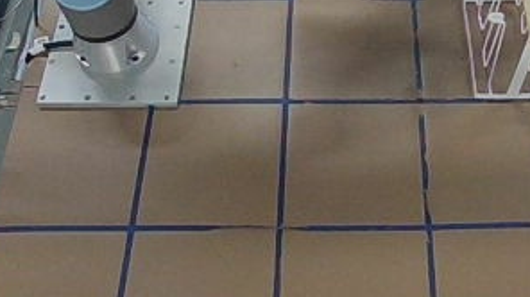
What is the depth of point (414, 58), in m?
1.223
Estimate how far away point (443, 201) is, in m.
1.083
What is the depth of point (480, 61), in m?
1.206
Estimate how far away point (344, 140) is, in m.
1.145
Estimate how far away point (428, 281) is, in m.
1.018
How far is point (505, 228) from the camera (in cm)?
105.8
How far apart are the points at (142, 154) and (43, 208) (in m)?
0.177
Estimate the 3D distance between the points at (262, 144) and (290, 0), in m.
0.323
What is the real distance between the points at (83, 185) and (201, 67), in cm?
29.6
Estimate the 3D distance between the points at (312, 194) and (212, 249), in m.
0.183
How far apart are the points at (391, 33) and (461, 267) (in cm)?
47.1
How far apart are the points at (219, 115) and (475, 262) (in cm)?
50.5
